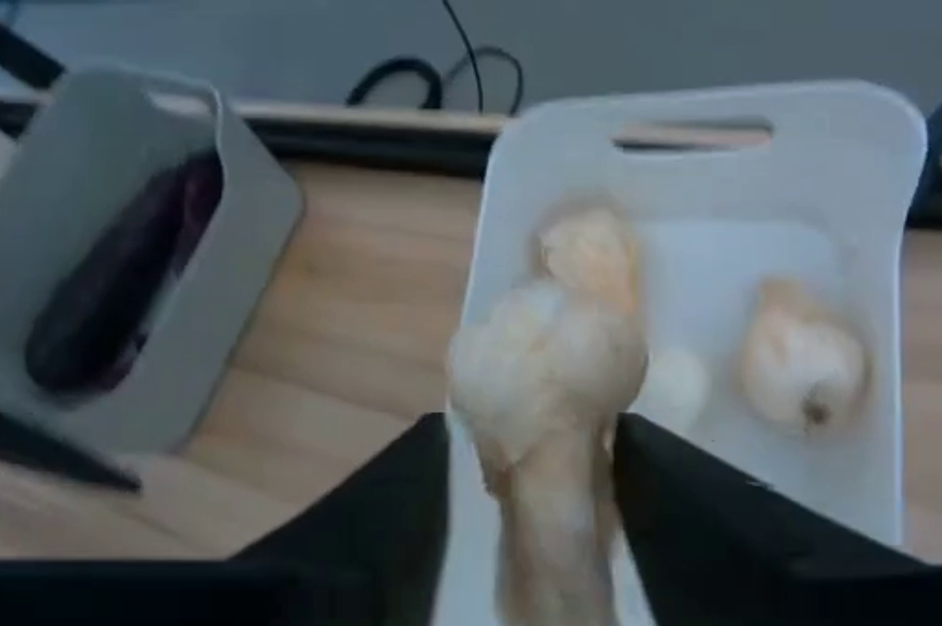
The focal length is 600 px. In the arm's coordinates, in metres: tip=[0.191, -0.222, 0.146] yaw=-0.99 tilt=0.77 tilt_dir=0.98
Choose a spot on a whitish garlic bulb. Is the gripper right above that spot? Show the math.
Whitish garlic bulb: at (588, 247)
Spot straight below the gripper: (539, 438)
Gap right in the picture ≈ -0.009 m (as if seen from straight overhead; perspective puts the point's pixel right of the landing spot)
Gap up in the picture ≈ 0.098 m
Picture right, in the arm's axes = (cos(yaw), sin(yaw)) = (cos(-0.99), sin(-0.99)) = (0.549, -0.836)
Picture up, in the arm's axes = (-sin(yaw), cos(yaw)) = (0.836, 0.549)
Move = gap right · picture right + gap up · picture up = -0.009 · (0.549, -0.836) + 0.098 · (0.836, 0.549) = (0.077, 0.061) m
Target = tip + move = (0.191, -0.222) + (0.077, 0.061) = (0.268, -0.161) m
Length of the move = √(0.077² + 0.061²) = 0.098 m
Lined up (within 0.02 m)? 0.098 ≥ 0.02, so no
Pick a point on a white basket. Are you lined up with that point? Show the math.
White basket: at (113, 131)
Spot straight below the gripper: (539, 438)
Gap right in the picture ≈ -0.271 m
Gap up in the picture ≈ 0.204 m
Picture right, in the arm's axes = (cos(yaw), sin(yaw)) = (cos(-0.99), sin(-0.99)) = (0.549, -0.836)
Picture up, in the arm's axes = (-sin(yaw), cos(yaw)) = (0.836, 0.549)
Move = gap right · picture right + gap up · picture up = -0.271 · (0.549, -0.836) + 0.204 · (0.836, 0.549) = (0.022, 0.339) m
Target = tip + move = (0.191, -0.222) + (0.022, 0.339) = (0.213, 0.117) m
Length of the move = √(0.022² + 0.339²) = 0.340 m
Lined up (within 0.02 m)? 0.340 ≥ 0.02, so no
